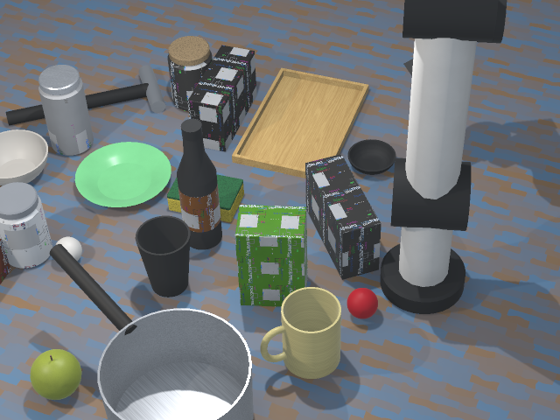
Comparing the tray @ (x=300, y=122) with the mug @ (x=304, y=346), the object at greater depth is the tray.
The camera is separated from the bowl @ (x=371, y=157) by 1.86 meters.
The image puts the spot at (x=253, y=87) at a depth of 1.96 meters.
Looking through the camera, the spot at (x=110, y=377) is about 1.47 meters away.
The spot at (x=303, y=112) is more remote from the camera than the spot at (x=122, y=369) by 0.45 meters.
The spot at (x=302, y=81) and the spot at (x=184, y=236) differ in depth, and the closer of them is the spot at (x=184, y=236).
Measured point to point, the mug @ (x=304, y=346) and the spot at (x=184, y=236) are 0.27 meters apart.
